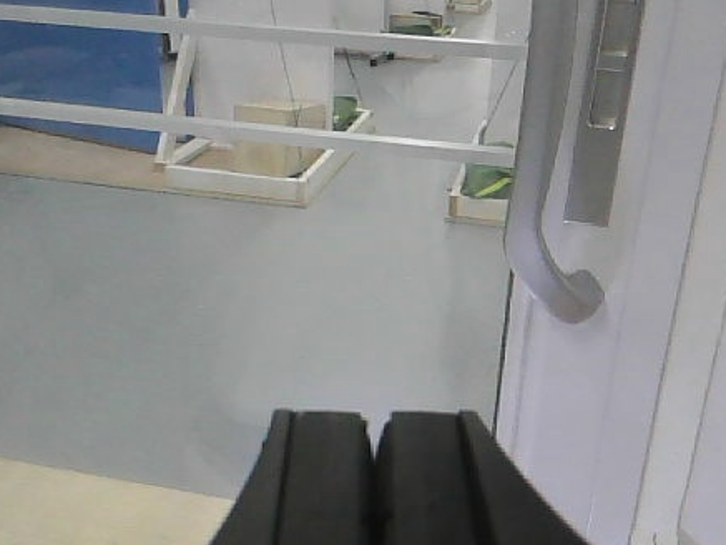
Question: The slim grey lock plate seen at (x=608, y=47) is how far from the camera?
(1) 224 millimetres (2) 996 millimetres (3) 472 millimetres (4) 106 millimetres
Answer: 3

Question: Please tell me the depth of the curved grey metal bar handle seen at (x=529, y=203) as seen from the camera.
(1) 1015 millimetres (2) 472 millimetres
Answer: 2

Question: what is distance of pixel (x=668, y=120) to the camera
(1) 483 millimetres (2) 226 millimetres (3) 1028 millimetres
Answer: 1

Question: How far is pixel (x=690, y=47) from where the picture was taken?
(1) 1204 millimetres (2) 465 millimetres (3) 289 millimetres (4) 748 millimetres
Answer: 2

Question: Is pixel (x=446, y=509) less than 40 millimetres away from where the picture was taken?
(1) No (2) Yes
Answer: 1

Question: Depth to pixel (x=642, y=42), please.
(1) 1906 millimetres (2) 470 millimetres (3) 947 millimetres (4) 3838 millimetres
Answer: 2

